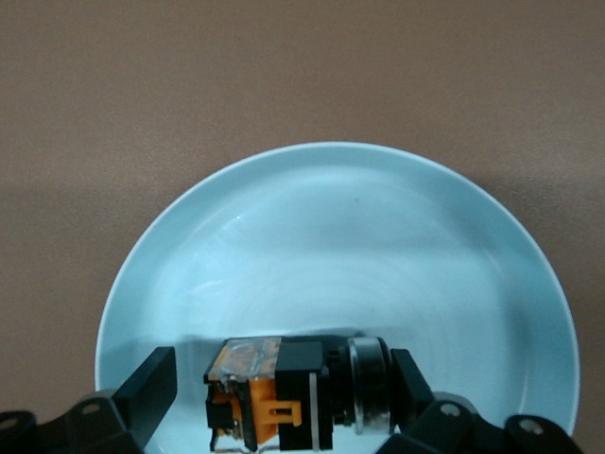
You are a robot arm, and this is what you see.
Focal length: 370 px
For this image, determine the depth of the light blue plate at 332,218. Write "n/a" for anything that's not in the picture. approx. 147 mm
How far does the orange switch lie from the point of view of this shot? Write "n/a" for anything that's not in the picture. approx. 124 mm
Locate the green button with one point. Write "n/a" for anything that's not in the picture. n/a
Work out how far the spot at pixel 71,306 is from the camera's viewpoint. approx. 161 mm
